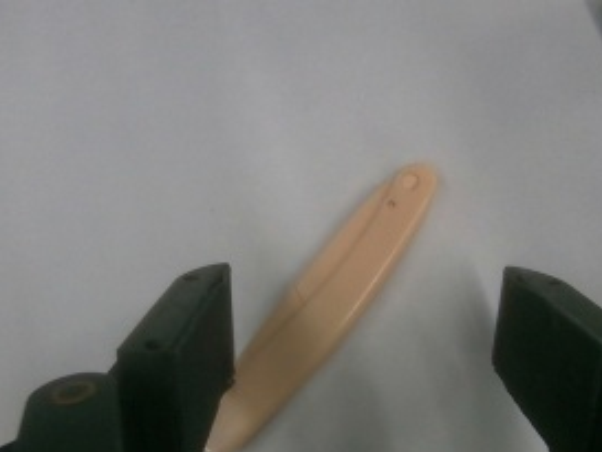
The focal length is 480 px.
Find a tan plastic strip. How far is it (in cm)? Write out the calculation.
Pixel: (323, 303)
Edge pixels: (289, 289), (346, 331)
Span in pixels = sqrt((346 - 289)^2 + (331 - 289)^2) = 71 px
True span ≈ 1.7 cm
Depth = focal length * true span / span in pixels = 480 * 1.7 / 71 = 11.5 cm
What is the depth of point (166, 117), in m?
0.126
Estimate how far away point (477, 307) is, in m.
0.114
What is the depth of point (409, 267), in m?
0.117
